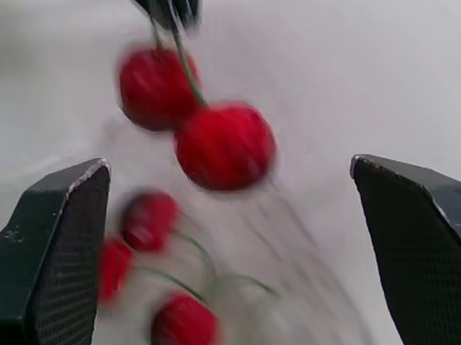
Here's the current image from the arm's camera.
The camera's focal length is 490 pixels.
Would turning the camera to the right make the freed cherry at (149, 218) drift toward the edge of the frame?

Yes

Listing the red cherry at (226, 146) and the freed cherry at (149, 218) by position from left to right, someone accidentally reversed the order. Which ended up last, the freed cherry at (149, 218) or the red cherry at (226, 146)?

The freed cherry

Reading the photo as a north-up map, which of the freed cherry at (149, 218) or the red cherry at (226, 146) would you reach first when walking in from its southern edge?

The freed cherry

